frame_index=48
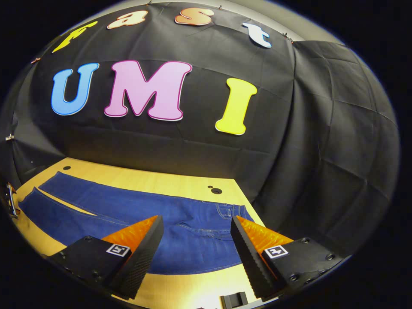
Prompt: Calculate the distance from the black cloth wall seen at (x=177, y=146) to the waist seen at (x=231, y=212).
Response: 15.7 inches

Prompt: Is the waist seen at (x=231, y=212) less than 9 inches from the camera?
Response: no

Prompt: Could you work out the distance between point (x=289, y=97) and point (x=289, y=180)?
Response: roughly 23.5 inches

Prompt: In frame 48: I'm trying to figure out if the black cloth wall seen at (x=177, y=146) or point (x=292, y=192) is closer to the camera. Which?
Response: That's the black cloth wall seen at (x=177, y=146).

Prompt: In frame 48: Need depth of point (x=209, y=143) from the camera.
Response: Depth: 25.6 inches.

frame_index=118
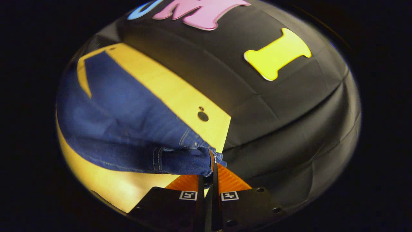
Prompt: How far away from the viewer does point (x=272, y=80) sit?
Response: The depth is 13.7 inches.

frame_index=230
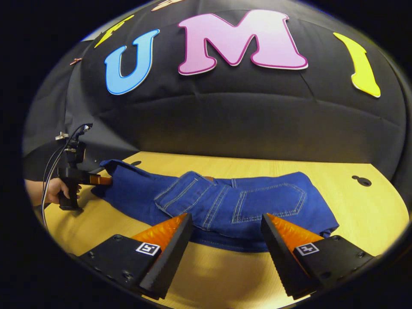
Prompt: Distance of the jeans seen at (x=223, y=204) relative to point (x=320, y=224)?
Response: 6.8 inches or so.

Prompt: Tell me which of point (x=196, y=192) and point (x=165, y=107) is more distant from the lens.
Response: Point (x=165, y=107), I'd say.

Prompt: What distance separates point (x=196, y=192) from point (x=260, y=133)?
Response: ~10.7 inches

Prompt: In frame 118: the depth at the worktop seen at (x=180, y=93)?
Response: Somewhere near 17.2 inches.

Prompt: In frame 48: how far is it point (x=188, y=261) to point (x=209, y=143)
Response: Somewhere around 21.6 inches.

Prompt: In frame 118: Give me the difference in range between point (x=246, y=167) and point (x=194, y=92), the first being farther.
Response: About 4.8 inches.

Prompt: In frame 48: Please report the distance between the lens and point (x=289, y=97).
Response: Roughly 26.6 inches from the viewpoint.

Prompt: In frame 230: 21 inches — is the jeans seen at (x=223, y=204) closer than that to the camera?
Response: yes

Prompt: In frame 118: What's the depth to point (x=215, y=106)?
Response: The camera is 21.7 inches from point (x=215, y=106).

